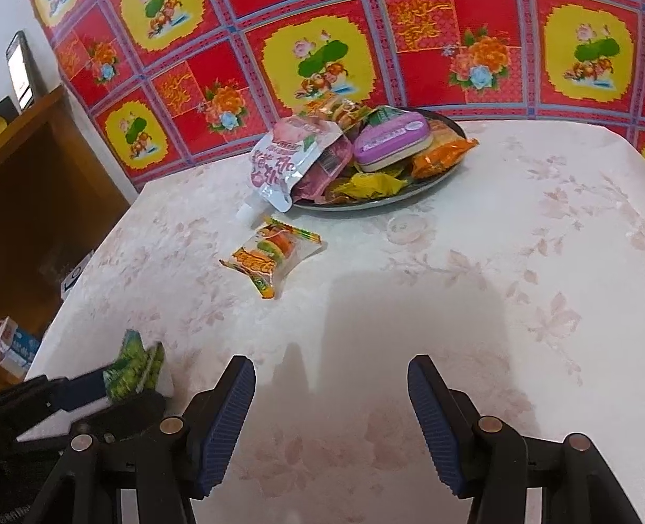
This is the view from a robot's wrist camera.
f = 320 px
How far off is the spot at pixel [355, 1] from whoever took this picture?
Answer:
234 mm
what is distance between the spot at pixel [75, 264] and the spot at pixel [396, 264]
Answer:
788 mm
depth from camera for the spot at pixel [377, 500]
Answer:
106 mm
Can you tell if the spot at pixel [75, 264] is closer to the camera than the spot at pixel [177, 18]? Yes or no?
Answer:
no
Between the spot at pixel [377, 500] and the spot at pixel [355, 1], what's the distance?
Answer:
370 mm
how far is it the spot at pixel [395, 266] to the spot at pixel [186, 463]
Answer:
156 mm
